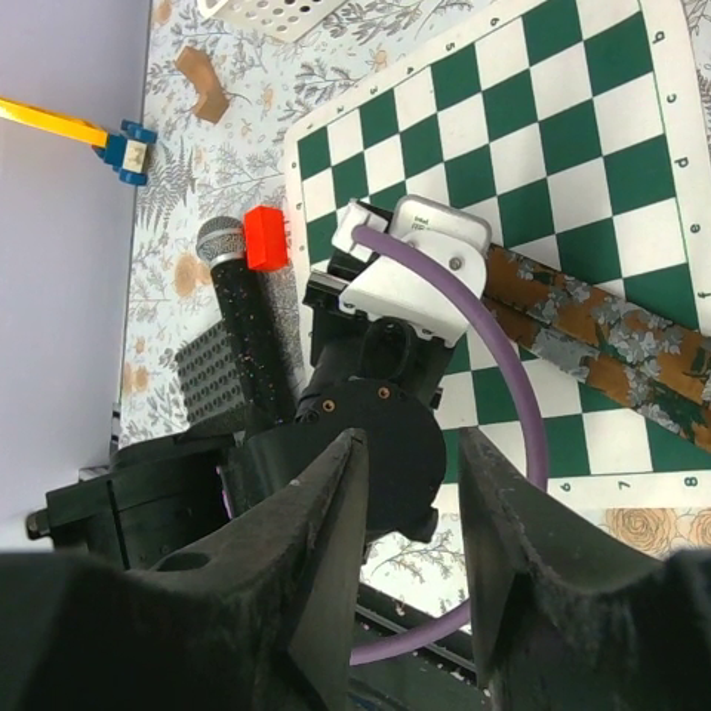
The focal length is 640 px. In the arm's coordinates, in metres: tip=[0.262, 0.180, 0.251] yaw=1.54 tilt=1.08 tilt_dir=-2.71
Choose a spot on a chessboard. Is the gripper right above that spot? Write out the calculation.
Chessboard: at (532, 125)
Spot straight below the gripper: (706, 410)
Offset right in the image ≈ -0.105 m
Offset up in the image ≈ 0.179 m
Image right, in the arm's axes = (cos(yaw), sin(yaw)) = (cos(1.54), sin(1.54)) = (0.031, 1.000)
Image up, in the arm's axes = (-sin(yaw), cos(yaw)) = (-1.000, 0.031)
Move = offset right × image right + offset up × image up = -0.105 × (0.031, 1.000) + 0.179 × (-1.000, 0.031) = (-0.182, -0.099) m
Goal = tip + move = (0.262, 0.180) + (-0.182, -0.099) = (0.080, 0.081) m
Length of the move = √((-0.182)² + (-0.099)²) = 0.207 m
Lined up (within 0.02 m)? 0.207 ≥ 0.02, so no
